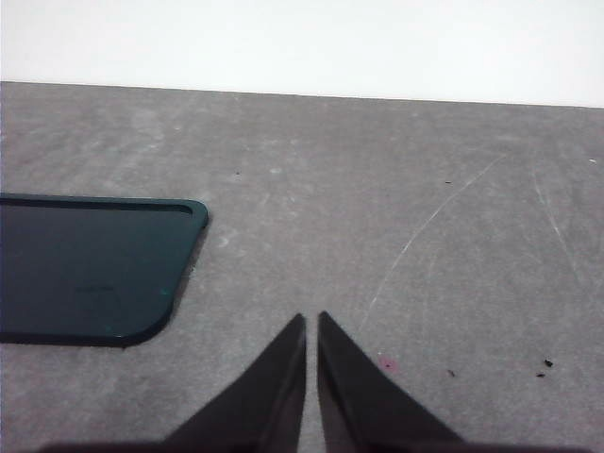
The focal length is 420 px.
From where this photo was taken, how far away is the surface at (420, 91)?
About 0.686 meters
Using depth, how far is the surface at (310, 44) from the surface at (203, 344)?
About 0.531 meters
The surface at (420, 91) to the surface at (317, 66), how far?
About 0.170 meters
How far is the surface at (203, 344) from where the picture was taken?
About 0.261 meters
